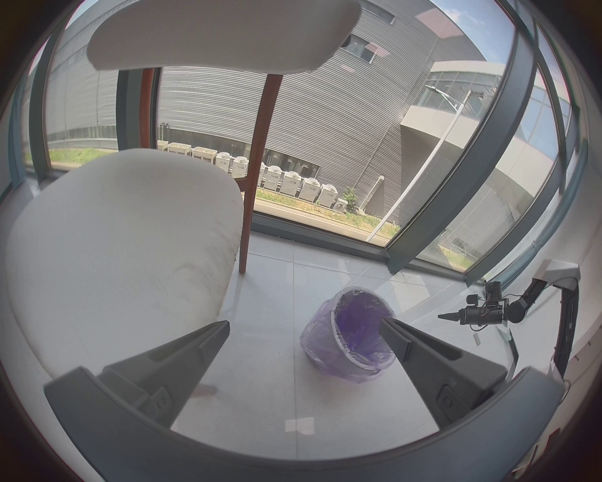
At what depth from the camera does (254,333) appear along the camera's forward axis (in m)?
0.463

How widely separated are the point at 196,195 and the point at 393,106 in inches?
27.48

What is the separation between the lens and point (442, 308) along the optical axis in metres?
0.863

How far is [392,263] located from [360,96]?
2.786 ft

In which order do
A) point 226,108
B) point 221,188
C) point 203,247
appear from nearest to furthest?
1. point 203,247
2. point 221,188
3. point 226,108

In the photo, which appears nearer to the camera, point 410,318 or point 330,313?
point 330,313

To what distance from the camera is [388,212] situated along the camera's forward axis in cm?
78.5

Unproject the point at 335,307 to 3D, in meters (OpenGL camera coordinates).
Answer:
(0.078, -0.155, -0.361)

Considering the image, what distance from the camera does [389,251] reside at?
0.922 meters

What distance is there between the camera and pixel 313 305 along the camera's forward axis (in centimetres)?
60.3

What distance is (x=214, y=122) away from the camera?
0.474m

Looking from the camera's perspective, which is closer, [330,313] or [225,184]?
[225,184]

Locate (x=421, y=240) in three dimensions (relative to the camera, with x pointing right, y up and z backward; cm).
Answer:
(62.2, 0.5, -72.4)

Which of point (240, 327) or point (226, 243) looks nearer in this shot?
point (226, 243)

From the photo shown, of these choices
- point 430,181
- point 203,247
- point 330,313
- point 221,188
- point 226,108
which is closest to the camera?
point 203,247

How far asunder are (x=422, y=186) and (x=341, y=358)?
82.9 centimetres

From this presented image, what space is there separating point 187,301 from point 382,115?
2.436 ft

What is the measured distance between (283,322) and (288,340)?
6.2 cm

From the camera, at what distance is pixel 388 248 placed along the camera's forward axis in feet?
3.064

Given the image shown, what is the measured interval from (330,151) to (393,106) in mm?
305

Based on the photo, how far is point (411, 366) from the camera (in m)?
0.057

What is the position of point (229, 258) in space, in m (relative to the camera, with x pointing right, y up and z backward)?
(-0.073, -0.016, -0.153)

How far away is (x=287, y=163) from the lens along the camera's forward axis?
61.3cm
